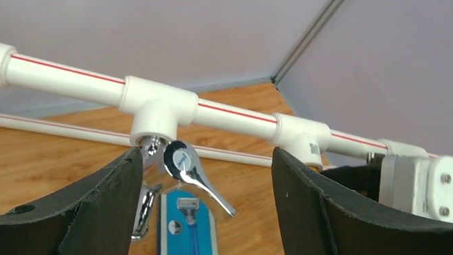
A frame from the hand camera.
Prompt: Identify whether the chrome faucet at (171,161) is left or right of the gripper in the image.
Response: Left.

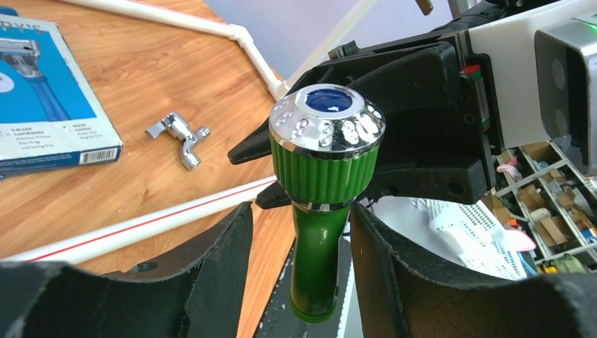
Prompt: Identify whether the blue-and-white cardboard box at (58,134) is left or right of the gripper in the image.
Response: Left.

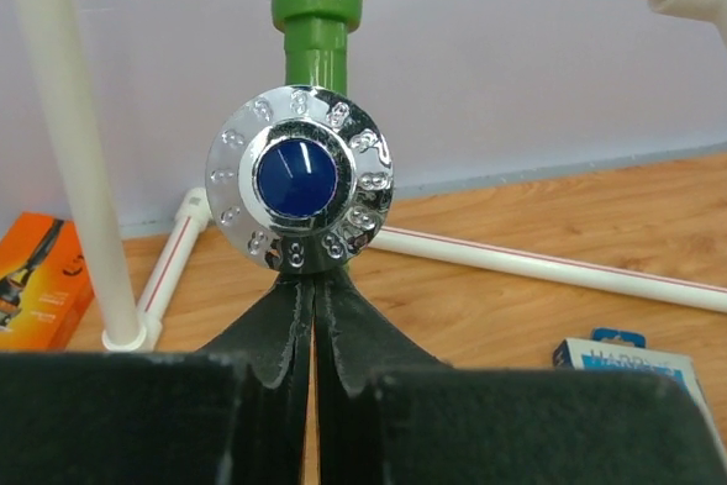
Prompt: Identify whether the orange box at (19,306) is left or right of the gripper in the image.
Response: Left.

